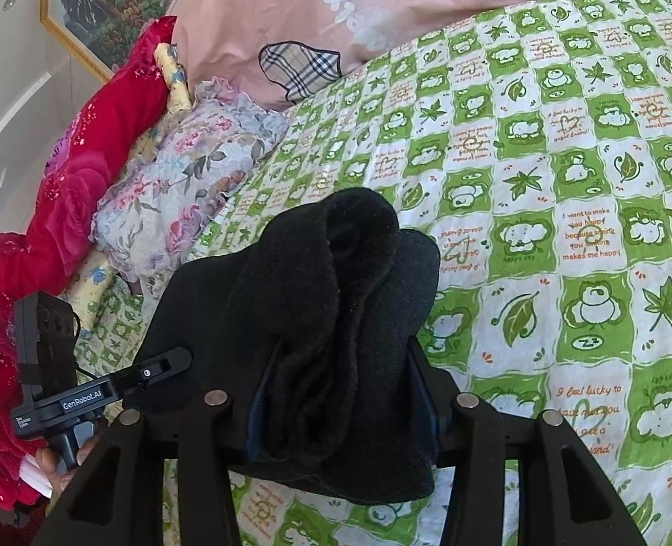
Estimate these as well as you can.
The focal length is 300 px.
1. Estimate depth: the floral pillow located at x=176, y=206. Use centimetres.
47.1 centimetres
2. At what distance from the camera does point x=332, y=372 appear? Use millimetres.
99 millimetres
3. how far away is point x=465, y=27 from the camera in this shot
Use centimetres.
22.4 centimetres
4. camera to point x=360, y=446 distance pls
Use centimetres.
9.3 centimetres
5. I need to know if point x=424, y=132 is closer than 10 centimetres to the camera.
no
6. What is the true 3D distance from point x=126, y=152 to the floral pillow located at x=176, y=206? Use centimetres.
18.9 centimetres
